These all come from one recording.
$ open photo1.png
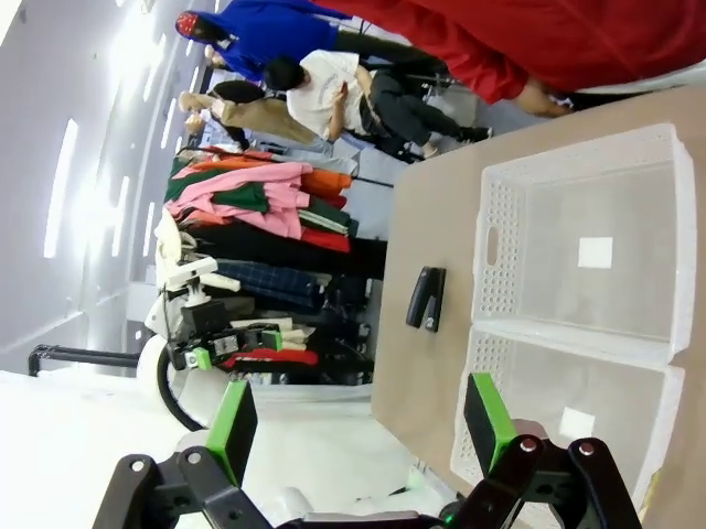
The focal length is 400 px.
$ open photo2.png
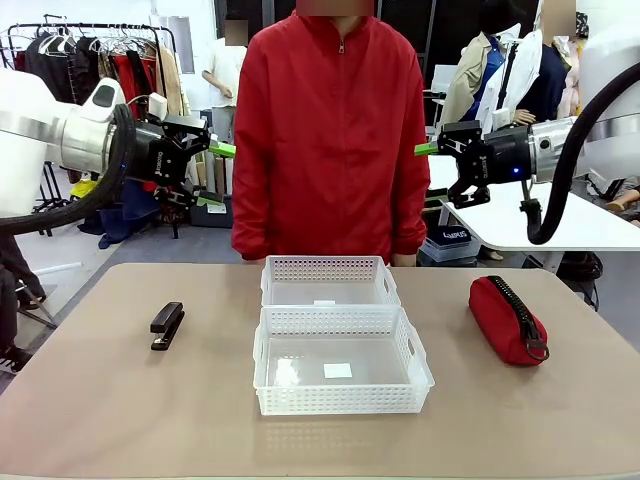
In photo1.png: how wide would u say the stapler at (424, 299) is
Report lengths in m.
About 0.055 m.

